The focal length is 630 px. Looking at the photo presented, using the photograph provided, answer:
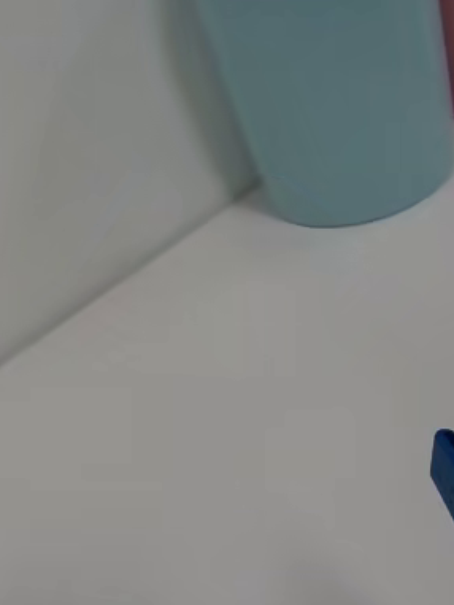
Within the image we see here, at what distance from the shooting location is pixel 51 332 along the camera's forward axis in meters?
0.483

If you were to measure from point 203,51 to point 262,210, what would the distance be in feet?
0.435

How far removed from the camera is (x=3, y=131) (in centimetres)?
41.3

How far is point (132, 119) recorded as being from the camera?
0.462 meters

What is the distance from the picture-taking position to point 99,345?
44.3 cm

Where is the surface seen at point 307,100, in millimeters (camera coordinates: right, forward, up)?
(51, 395, 129)

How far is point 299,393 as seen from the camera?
33.6cm

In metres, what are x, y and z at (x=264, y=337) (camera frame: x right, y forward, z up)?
(0.023, 0.383, -0.021)

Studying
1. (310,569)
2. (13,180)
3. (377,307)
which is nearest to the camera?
(310,569)

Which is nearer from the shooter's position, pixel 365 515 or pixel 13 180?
pixel 365 515

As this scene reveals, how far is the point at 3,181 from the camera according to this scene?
42.5cm

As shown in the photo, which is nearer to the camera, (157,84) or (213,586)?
(213,586)

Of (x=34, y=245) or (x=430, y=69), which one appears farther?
(x=34, y=245)

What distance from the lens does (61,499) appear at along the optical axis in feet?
1.106

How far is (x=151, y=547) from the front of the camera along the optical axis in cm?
29.1

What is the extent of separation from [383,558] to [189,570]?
8.3cm

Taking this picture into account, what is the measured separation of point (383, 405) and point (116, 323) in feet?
0.722

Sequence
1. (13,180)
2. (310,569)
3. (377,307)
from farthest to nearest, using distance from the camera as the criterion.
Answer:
(13,180), (377,307), (310,569)

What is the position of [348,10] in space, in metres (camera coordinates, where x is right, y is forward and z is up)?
(0.071, 0.359, 0.171)

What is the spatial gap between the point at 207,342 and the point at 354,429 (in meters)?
0.128

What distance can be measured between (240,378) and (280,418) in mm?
44

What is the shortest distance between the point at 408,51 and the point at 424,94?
0.033 meters

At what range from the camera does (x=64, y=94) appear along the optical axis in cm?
42.7
